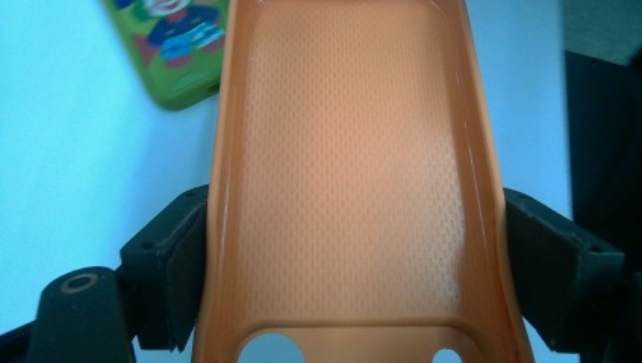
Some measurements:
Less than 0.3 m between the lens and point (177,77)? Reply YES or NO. YES
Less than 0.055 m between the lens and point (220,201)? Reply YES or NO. NO
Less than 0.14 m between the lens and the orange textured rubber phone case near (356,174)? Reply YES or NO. YES
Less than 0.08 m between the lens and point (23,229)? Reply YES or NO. NO
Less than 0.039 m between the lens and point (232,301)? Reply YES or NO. NO
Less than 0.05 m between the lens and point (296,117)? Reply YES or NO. NO
